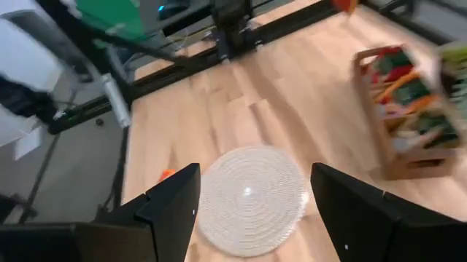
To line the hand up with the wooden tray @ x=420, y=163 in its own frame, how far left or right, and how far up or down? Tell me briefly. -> Shift 0.242 m right and 0.100 m down.
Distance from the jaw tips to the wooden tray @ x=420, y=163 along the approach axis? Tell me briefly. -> 0.192 m.
